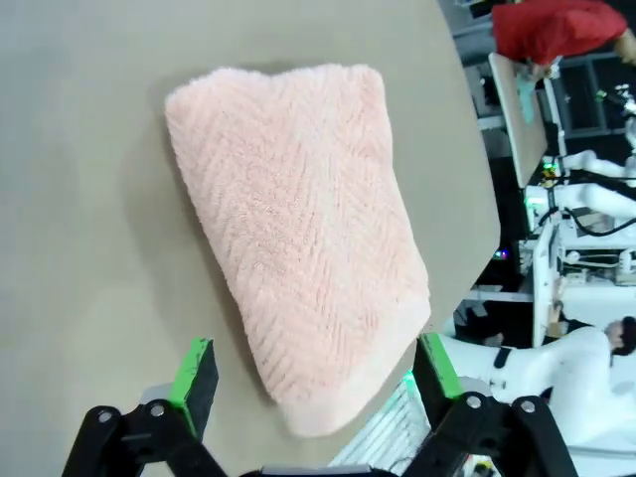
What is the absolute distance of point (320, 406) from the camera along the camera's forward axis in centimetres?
23.6

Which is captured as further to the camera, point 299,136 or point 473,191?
point 473,191

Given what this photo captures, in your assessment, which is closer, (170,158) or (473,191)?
(170,158)

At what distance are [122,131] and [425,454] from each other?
238 millimetres

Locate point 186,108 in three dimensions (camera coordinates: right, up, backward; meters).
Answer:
(-0.076, 0.079, -0.190)

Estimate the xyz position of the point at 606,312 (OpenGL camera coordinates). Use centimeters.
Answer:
(308.7, -72.8, -291.6)

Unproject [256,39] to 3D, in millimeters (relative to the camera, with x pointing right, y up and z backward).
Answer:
(-54, 184, -286)

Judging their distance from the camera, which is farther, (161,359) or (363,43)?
(363,43)

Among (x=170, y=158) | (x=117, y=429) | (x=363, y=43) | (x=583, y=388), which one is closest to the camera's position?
(x=117, y=429)

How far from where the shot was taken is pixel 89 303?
0.187m

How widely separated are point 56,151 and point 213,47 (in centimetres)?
15.0

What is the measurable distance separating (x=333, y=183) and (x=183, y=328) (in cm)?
14.6

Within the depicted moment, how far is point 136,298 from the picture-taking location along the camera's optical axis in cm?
20.9

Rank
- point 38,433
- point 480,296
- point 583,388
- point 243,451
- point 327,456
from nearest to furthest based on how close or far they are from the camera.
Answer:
point 38,433 < point 243,451 < point 327,456 < point 583,388 < point 480,296

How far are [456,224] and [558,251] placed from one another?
2016 mm

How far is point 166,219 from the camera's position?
22.7 cm

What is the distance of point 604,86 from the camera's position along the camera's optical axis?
256.1cm

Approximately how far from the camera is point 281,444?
0.283 m

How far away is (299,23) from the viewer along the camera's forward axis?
324mm

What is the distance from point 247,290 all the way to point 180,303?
55 millimetres

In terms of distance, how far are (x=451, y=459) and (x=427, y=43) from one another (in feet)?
2.074

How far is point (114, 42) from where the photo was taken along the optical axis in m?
0.197

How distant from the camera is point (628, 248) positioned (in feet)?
6.012
